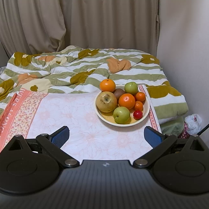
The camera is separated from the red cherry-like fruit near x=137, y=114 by 39.4 centimetres.
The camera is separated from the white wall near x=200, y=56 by 57.7 centimetres.
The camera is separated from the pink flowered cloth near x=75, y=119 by 42.5 centimetres.
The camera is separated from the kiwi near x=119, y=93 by 44.6 centimetres.
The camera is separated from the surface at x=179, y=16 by 65.6 centimetres.
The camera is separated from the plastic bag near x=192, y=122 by 67.3 centimetres.
